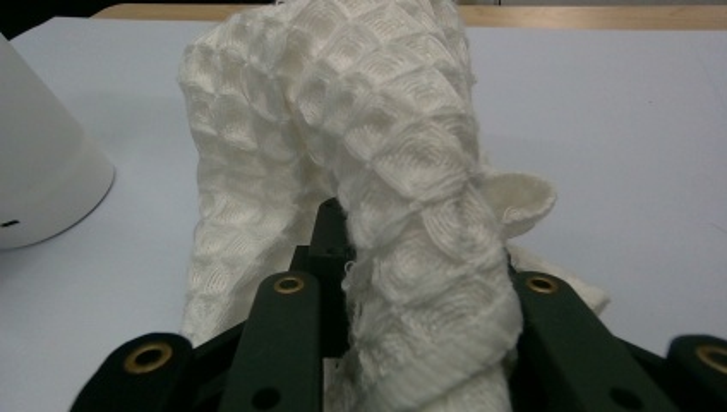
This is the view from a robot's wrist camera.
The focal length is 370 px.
Compared with point (18, 388), is point (395, 24) closer to the camera?
(A) No (B) Yes
=> (B) Yes
What is the distance between the camera and point (21, 76)?
(A) 9.9 cm (B) 18.9 cm
=> (B) 18.9 cm
How far is point (120, 150) from where the picture was taken?
(A) 78.1 cm (B) 27.2 cm (C) 16.0 cm (D) 46.1 cm
=> (B) 27.2 cm
